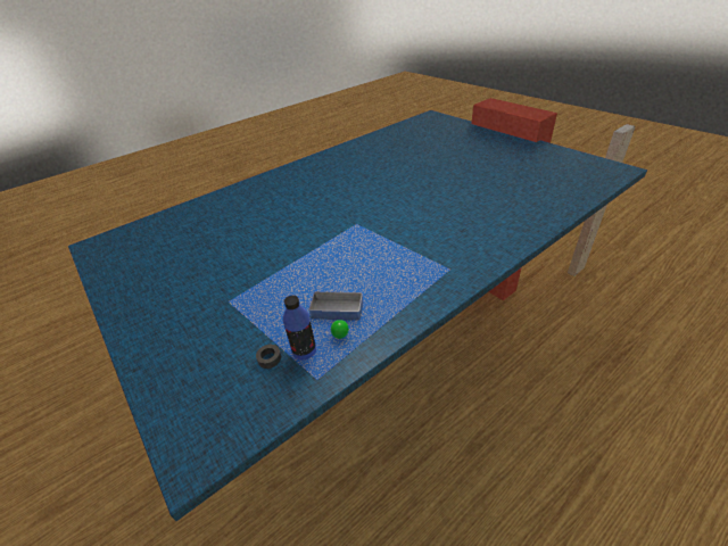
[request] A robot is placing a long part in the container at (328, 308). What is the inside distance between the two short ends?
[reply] approx. 11.9 centimetres
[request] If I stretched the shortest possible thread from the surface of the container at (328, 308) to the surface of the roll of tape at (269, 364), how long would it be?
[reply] approx. 11.7 centimetres
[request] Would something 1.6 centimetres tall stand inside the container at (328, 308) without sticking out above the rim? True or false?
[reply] true
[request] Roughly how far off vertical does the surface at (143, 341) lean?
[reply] approx. 90 deg
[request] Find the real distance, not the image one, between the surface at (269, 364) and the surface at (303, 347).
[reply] approx. 8.5 centimetres
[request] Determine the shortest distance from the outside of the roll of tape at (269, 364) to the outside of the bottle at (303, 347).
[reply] approx. 2.5 centimetres
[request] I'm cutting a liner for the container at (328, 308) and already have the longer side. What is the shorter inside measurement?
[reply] approx. 6.2 centimetres
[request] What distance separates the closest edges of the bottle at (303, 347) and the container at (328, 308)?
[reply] approx. 7.0 centimetres
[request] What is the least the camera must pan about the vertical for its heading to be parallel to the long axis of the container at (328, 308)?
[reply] approx. 80 deg
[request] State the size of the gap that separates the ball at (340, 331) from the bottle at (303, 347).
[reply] approx. 4.0 centimetres
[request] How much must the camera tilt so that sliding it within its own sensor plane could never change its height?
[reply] approx. 50 deg
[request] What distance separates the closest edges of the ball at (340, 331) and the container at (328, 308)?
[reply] approx. 2.9 centimetres
